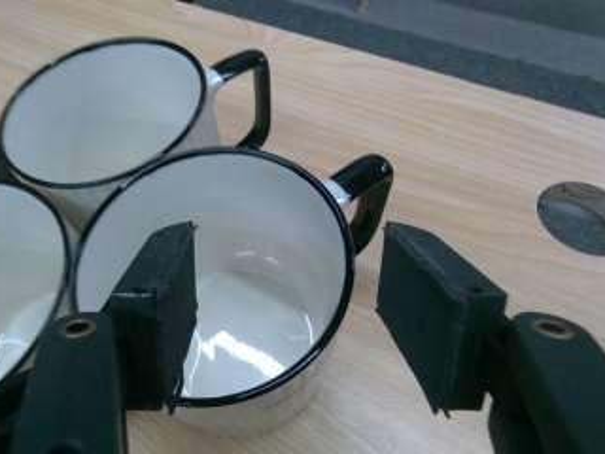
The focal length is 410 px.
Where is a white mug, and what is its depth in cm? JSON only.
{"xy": [112, 108], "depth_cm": 20.6}
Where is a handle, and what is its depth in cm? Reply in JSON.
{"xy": [248, 61], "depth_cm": 19.8}
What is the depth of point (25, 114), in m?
0.177
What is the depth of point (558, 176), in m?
0.243
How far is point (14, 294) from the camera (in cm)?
17.6
